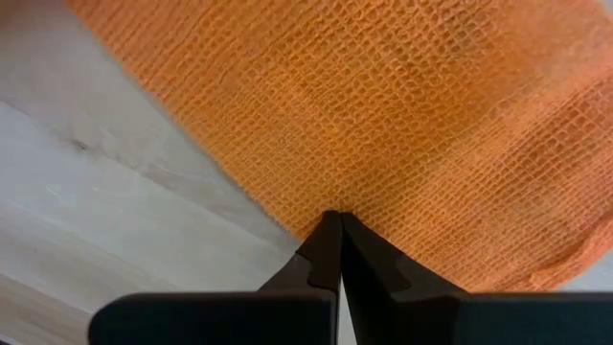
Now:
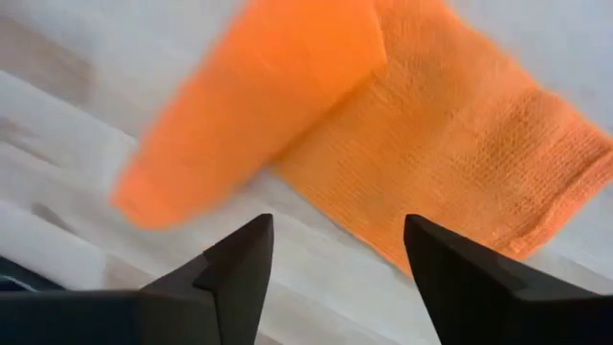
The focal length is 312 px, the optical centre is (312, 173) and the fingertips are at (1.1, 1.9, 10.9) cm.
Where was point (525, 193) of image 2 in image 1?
[560, 214]
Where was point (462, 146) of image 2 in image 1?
[490, 150]
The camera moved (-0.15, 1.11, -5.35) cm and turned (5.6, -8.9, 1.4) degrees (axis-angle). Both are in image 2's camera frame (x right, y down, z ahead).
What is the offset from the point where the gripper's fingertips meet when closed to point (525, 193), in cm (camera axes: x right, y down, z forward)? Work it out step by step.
In image 1: (560, 214)
Lens distortion: small
Without the rotation = (560, 214) rotated by (-5.6, 8.9, -1.4) degrees = (659, 247)
Parallax in x = 659 − 525 = 134 px
Pixels from centre = 659 − 312 = 347 px
Depth = (focal length × move right − pixels from centre × move ahead) / parallax = (312 × (-0.15) − 347 × (-5.35)) / 134 = (-46.8 − (-1856.45)) / 134 = 1809.65 / 134 = 13.5 cm
Right of the camera = (x − centre x) × depth / focal length = (525 − 312) × 13.5 / 312 = 9.2 cm
Down from the camera = (y − centre y) × depth / focal length = (193 − 173) × 13.5 / 312 = 0.9 cm
Offset = (right, down, depth) − fingertips = (9.2, 0.9, 13.5) − (1.1, 1.9, 10.9) = (8.1, -1.0, 2.6) cm
Between the fingers? no
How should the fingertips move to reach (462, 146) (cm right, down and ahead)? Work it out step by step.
In image 1: (490, 150)
Lens distortion: small
Without the rotation = (490, 150) rotated by (-5.6, 8.9, -1.4) degrees = (560, 174)
Parallax in x = 560 − 462 = 98 px
Pixels from centre = 560 − 312 = 248 px
Depth = (focal length × move right − pixels from centre × move ahead) / parallax = (312 × (-0.15) − 248 × (-5.35)) / 98 = (-46.8 − (-1326.8)) / 98 = 1280 / 98 = 13.1 cm
Right of the camera = (x − centre x) × depth / focal length = (462 − 312) × 13.1 / 312 = 6.3 cm
Down from the camera = (y − centre y) × depth / focal length = (146 − 173) × 13.1 / 312 = -1.1 cm
Offset = (right, down, depth) − fingertips = (6.3, -1.1, 13.1) − (1.1, 1.9, 10.9) = (5.2, -3.0, 2.2) cm
Between the fingers? no
